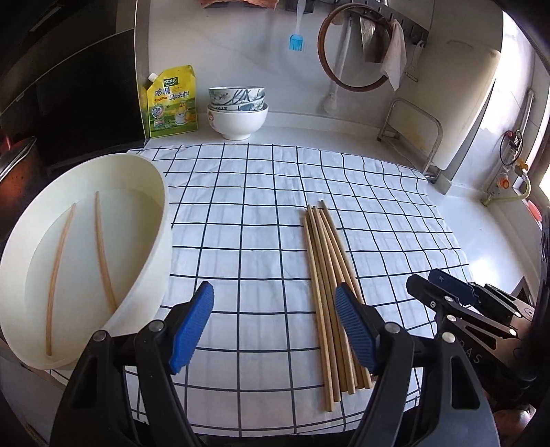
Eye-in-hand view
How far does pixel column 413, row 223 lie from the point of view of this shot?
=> 31.6 cm
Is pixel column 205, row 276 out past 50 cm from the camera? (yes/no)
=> No
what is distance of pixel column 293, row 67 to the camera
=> 40.0 cm
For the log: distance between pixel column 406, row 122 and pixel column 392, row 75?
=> 14.8 cm
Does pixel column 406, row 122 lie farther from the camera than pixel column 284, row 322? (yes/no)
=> Yes
